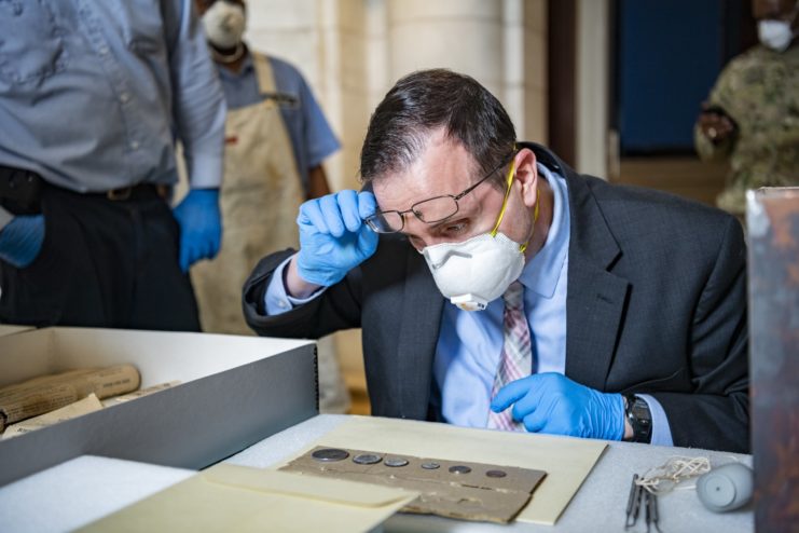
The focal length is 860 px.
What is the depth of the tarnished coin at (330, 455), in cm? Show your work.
Edge pixels: (310, 454), (349, 455)
Real size ≈ 4.2 cm
Apparent size = √((349 - 310)² + (455 - 454)²) = 39 px
Distance from the camera = focal length × real size / apparent size = 860 × 4.2 / 39 = 92.6 cm
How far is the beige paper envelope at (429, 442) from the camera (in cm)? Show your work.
Edge pixels: (293, 452), (583, 483)
Real size ≈ 32.8 cm
Apparent size = √((583 - 293)² + (483 - 452)²) = 292 px
Distance from the camera = focal length × real size / apparent size = 860 × 32.8 / 292 = 96.6 cm
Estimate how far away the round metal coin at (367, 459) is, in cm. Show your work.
Edge pixels: (352, 459), (382, 459)
Real size ≈ 3.2 cm
Apparent size = 382 - 352 = 30 px
Distance from the camera = focal length × real size / apparent size = 860 × 3.2 / 30 = 91.7 cm
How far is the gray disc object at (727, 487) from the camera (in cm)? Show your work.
Edge pixels: (696, 486), (753, 486)
Real size ≈ 5.0 cm
Apparent size = 753 - 696 = 57 px
Distance from the camera = focal length × real size / apparent size = 860 × 5.0 / 57 = 75.4 cm
